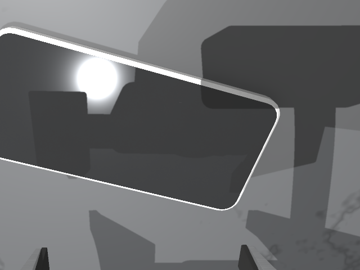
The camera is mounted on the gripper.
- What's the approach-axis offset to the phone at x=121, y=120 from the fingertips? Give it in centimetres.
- About 4.2 centimetres.
